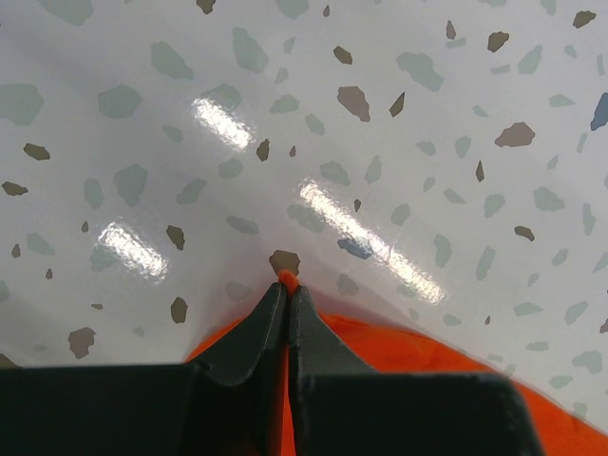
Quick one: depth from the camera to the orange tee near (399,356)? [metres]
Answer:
0.200 metres
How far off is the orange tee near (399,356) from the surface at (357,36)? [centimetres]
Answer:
16.5 centimetres
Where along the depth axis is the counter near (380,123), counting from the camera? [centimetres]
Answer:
18.5 centimetres
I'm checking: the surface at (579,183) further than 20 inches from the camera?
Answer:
no
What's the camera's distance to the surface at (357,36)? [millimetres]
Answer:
176 millimetres
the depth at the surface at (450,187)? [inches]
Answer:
7.7 inches
